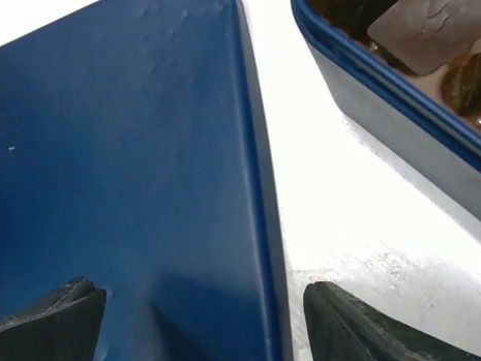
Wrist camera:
fingertip approach distance the blue lid @ (96, 169): 0.060 m
lateral move to align with the blue lid @ (96, 169): 0.045 m to the left
